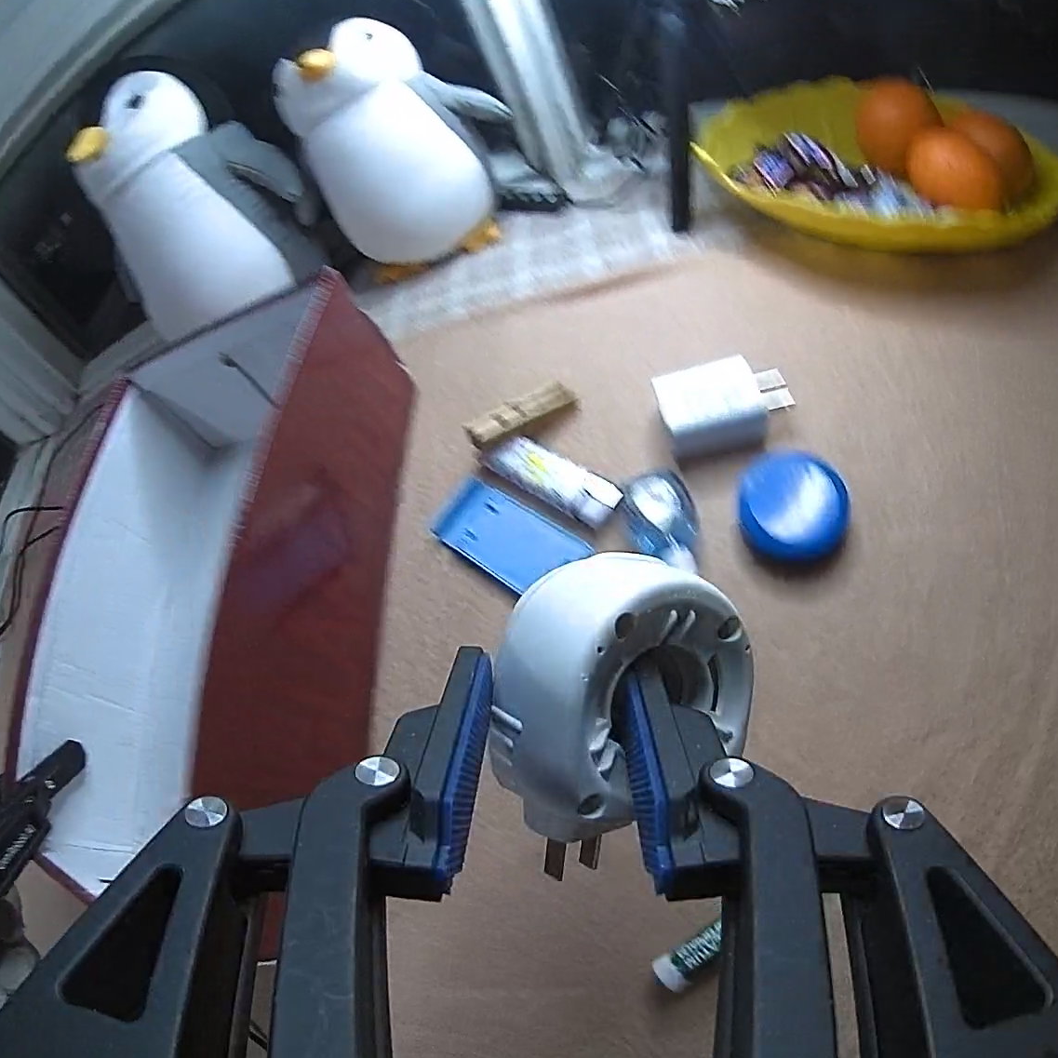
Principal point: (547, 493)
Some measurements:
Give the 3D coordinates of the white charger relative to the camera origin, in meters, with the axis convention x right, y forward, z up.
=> (0.073, 0.250, 0.044)
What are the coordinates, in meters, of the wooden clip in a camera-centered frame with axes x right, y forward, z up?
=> (-0.017, 0.290, 0.053)
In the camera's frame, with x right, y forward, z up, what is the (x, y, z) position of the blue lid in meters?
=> (0.101, 0.226, 0.001)
